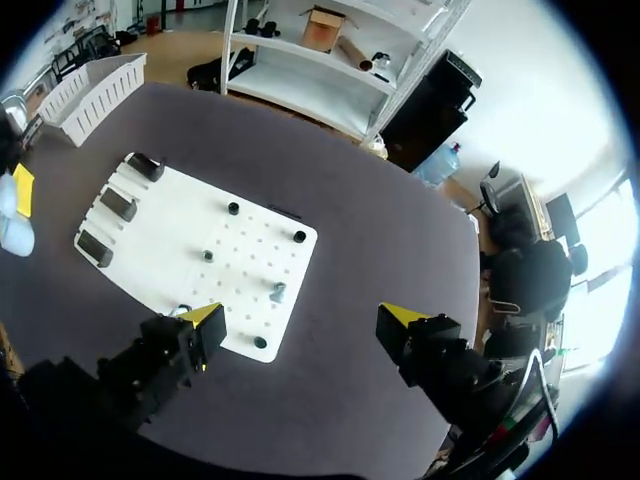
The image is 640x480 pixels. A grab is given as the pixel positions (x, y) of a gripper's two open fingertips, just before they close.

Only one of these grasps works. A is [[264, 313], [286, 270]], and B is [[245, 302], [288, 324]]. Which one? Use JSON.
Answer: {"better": "A", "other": "misses"}

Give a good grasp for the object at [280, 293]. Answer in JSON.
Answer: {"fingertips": [[265, 312], [289, 273]]}

